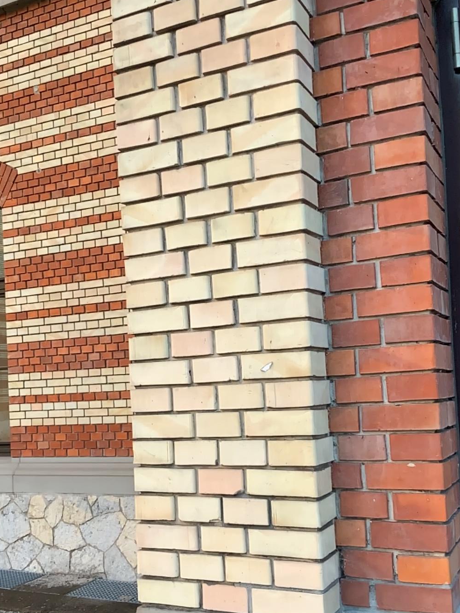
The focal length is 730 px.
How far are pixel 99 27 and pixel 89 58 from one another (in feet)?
0.28

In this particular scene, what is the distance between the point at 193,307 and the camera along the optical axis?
1852 mm

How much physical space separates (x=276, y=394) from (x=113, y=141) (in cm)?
82

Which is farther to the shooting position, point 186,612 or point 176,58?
point 176,58

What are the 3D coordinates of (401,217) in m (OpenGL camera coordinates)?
(0.41, 0.21, -1.79)

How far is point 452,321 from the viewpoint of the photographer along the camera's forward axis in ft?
6.07

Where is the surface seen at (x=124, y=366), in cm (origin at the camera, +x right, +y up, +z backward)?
(-28, -16, -193)

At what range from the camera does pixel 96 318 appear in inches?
78.9

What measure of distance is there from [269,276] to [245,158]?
30 cm

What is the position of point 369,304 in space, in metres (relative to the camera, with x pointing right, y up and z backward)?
(0.34, 0.00, -1.79)

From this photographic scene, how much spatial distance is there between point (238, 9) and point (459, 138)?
2.16ft

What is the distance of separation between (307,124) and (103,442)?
99 centimetres

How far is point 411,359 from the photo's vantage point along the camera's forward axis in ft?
5.70

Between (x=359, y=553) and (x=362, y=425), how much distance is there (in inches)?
12.1

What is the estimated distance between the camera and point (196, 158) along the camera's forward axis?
1872mm

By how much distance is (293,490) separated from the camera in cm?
171

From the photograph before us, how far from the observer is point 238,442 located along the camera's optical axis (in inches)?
69.4

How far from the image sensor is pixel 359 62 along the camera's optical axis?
1.85 meters

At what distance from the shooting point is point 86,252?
2.04m
